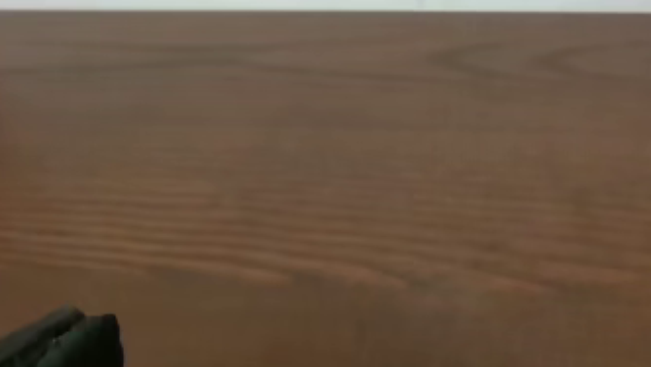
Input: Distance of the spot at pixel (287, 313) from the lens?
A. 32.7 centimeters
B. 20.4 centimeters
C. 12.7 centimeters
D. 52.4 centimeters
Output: A. 32.7 centimeters
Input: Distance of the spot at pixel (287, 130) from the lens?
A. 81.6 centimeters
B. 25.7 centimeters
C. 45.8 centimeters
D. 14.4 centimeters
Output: C. 45.8 centimeters
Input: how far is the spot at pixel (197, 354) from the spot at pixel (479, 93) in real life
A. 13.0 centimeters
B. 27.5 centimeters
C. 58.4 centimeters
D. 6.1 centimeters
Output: B. 27.5 centimeters
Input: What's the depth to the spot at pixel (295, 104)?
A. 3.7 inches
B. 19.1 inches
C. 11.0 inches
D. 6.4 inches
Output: B. 19.1 inches
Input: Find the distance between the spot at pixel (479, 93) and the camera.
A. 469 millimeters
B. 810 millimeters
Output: A. 469 millimeters
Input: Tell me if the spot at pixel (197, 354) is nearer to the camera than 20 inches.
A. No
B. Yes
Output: B. Yes
